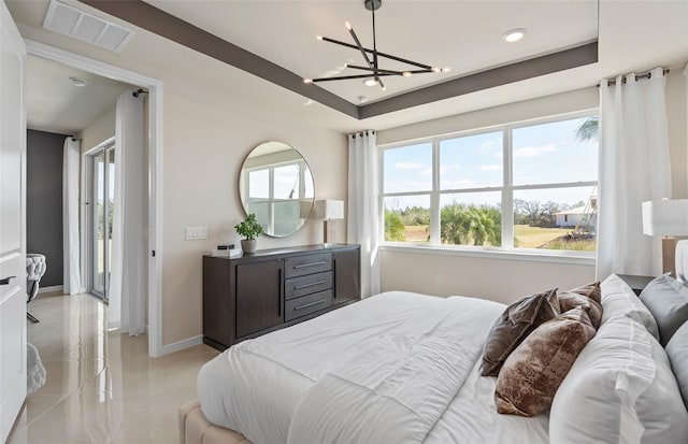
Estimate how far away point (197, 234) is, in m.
3.191
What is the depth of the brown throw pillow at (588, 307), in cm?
144.9
